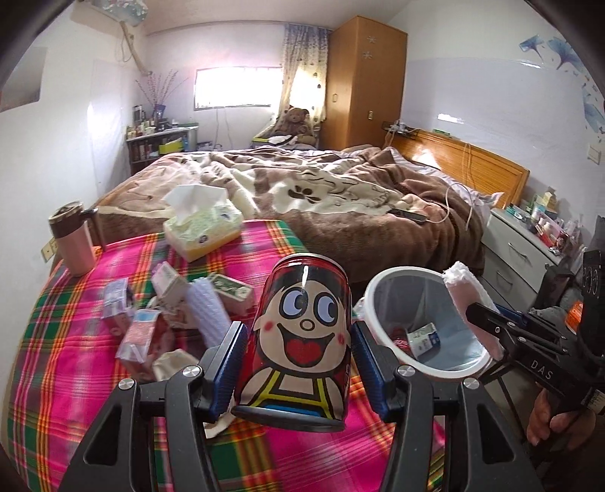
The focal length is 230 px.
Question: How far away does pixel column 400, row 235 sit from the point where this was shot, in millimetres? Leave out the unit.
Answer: 710

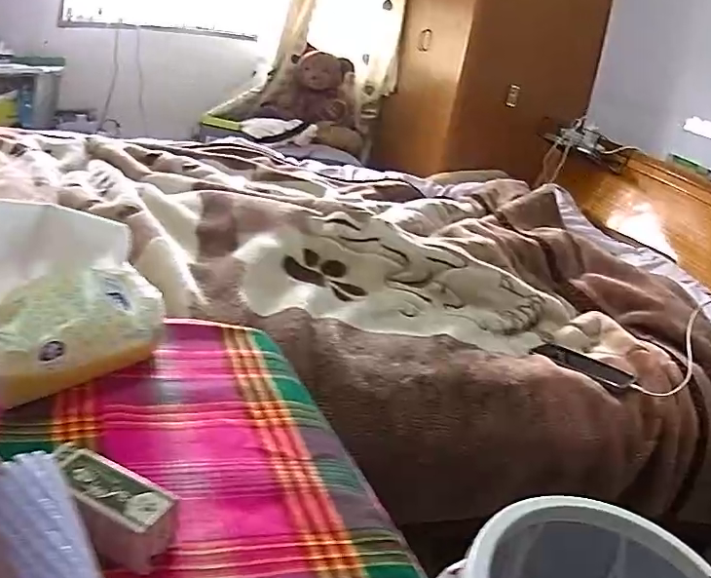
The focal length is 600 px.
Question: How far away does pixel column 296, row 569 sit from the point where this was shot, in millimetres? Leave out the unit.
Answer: 273

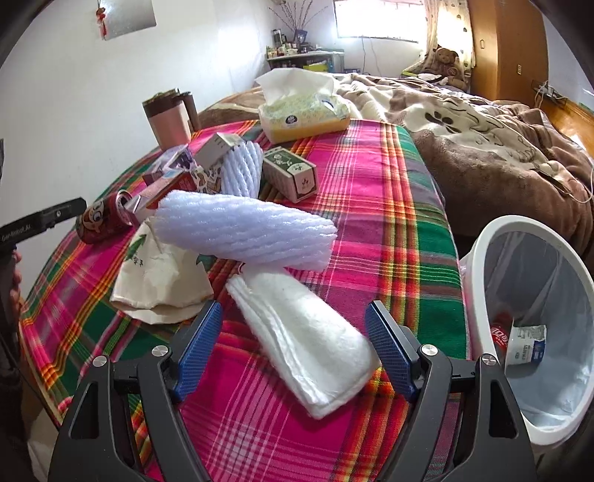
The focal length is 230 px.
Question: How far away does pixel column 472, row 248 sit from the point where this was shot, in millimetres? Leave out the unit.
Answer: 153

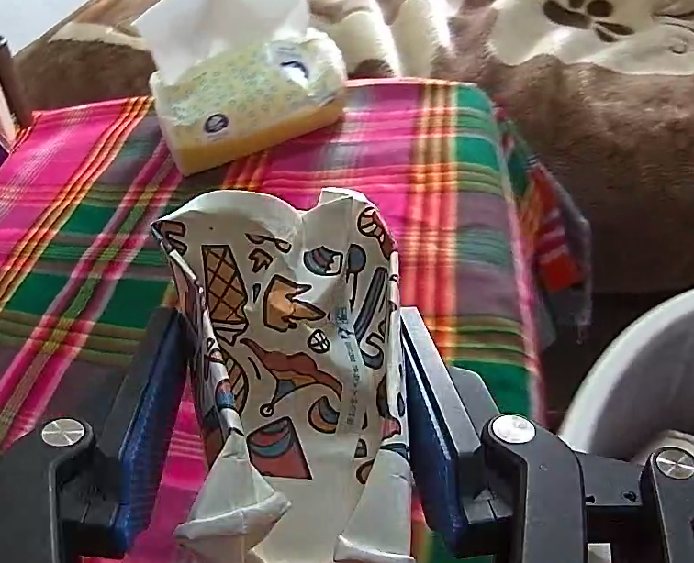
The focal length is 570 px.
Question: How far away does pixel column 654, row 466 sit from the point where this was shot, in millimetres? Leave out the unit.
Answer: 75

